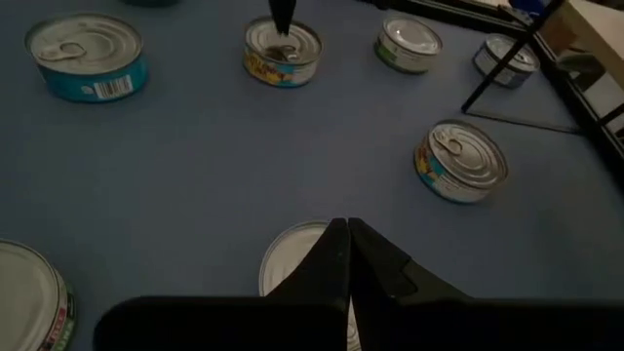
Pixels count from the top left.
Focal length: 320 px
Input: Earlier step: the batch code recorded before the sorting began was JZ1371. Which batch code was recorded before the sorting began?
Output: JZ1371
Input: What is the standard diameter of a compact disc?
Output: A standard compact disc is 12 centimetres in diameter.
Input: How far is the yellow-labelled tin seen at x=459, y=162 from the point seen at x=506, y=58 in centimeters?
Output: 13.8 centimeters
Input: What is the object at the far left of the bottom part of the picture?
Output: It is a can that is partly cut off by the edge of the picture.
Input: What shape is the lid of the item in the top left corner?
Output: The lid is round.
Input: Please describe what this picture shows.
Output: The picture shows several metal cans spread out on a bluish-grey surface, with a dark gripper at the bottom edge and a black metal frame at the upper right.
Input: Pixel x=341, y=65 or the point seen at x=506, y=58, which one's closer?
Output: The point seen at x=506, y=58
